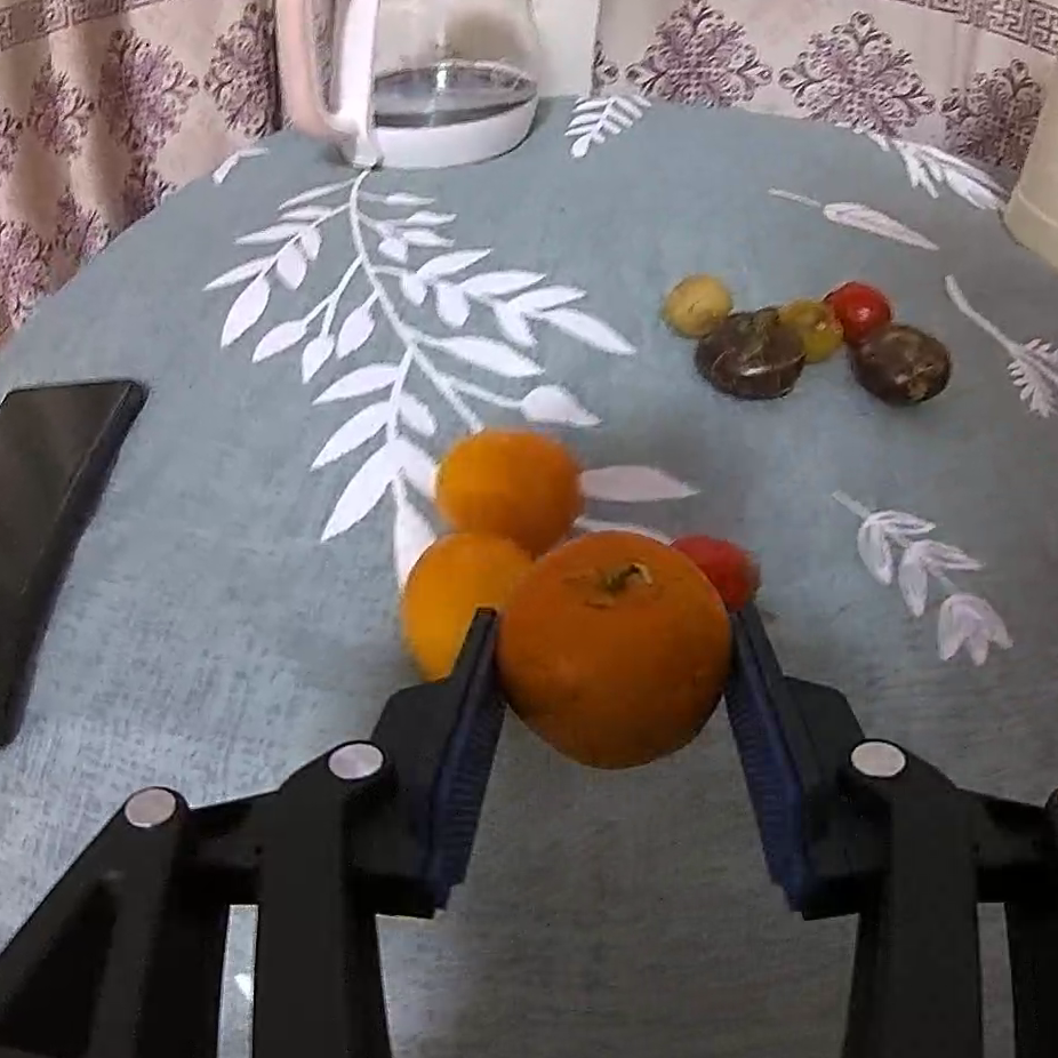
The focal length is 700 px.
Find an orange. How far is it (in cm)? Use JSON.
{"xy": [615, 641], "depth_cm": 9.9}
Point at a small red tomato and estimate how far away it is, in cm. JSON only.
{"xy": [862, 311], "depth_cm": 29.3}
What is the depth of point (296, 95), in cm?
35.4
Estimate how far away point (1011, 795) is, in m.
0.151
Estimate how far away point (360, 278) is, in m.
0.312
